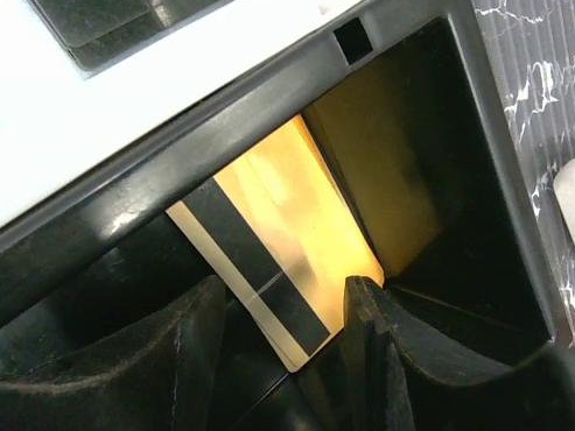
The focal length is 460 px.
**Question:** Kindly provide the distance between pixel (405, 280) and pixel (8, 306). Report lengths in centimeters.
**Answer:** 14.3cm

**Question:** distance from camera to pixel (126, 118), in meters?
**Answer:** 0.068m

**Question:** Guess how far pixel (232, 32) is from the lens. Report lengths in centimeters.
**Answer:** 7.5cm

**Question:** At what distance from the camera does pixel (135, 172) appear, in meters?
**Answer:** 0.070m

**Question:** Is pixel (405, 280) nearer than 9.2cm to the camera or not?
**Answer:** no

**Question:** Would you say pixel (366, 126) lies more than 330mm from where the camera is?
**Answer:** no

